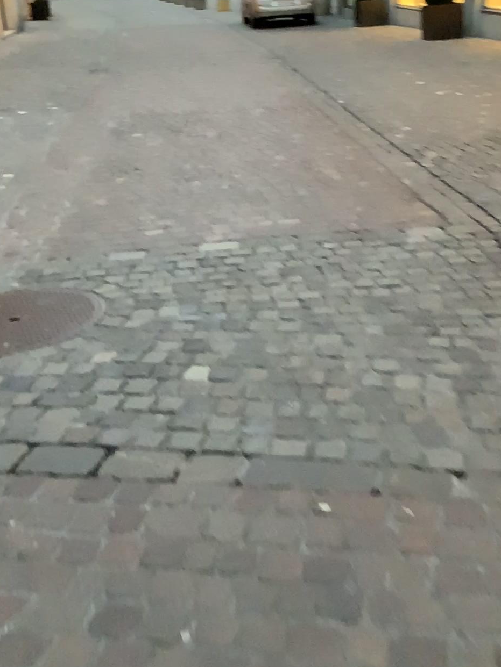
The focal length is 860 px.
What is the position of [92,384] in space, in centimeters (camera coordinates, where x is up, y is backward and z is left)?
(-17, -288, 52)

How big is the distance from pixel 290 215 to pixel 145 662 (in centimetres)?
308

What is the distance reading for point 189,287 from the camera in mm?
3657

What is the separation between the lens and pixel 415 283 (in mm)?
3524

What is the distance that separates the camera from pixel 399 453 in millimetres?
2361

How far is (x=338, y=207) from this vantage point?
15.0 feet

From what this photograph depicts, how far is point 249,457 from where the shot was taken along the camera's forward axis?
239 centimetres

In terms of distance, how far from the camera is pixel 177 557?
199 cm

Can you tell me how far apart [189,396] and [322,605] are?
106 centimetres

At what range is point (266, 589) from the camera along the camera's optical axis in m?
1.87

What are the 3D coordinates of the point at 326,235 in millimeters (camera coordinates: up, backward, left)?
(484, -4193, -375)

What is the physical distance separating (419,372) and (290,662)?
4.30ft

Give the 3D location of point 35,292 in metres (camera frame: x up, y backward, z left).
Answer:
(0.18, -3.77, 0.93)

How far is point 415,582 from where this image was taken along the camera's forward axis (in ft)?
6.11

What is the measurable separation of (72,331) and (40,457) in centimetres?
91

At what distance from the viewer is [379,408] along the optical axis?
8.50ft
